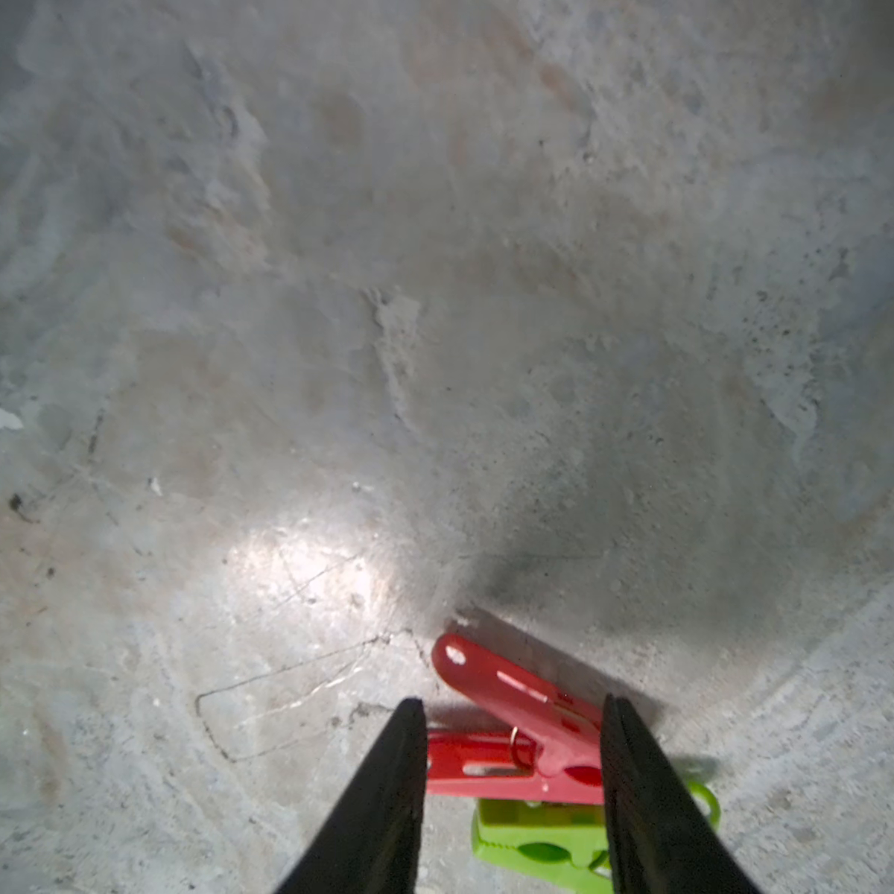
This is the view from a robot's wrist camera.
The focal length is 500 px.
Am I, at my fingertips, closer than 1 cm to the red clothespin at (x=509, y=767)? no
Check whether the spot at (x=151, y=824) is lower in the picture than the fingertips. yes
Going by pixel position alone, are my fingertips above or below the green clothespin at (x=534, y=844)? above
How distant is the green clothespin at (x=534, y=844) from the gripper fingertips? around 43 mm
